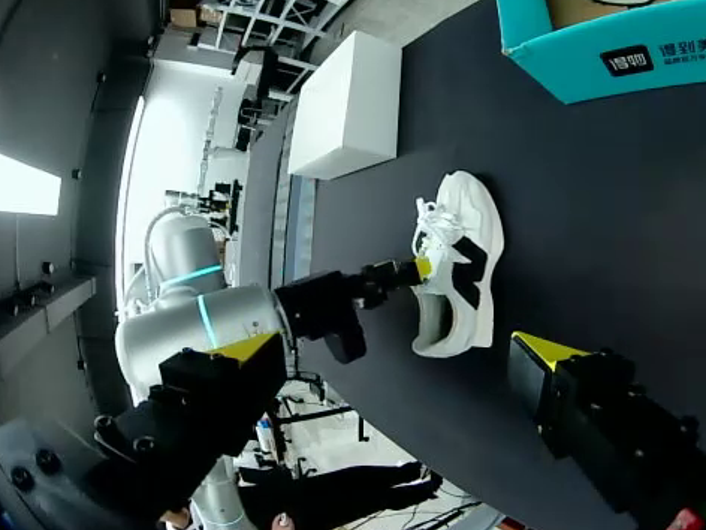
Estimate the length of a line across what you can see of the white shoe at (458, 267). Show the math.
Real size ≈ 27.0 cm
Endpoints: (458, 172), (458, 352)
Size in the image = 352 - 172 = 180 px
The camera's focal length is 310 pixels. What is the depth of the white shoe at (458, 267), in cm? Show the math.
Depth = focal length × real size / size in the image = 310 × 27.0 / 180 = 46.5 cm
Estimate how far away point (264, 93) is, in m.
3.176
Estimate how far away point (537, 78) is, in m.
0.329
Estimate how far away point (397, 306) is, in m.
0.663
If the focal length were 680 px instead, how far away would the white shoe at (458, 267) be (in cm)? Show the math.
Depth = focal length × real size / size in the image = 680 × 27.0 / 180 = 102.0 cm
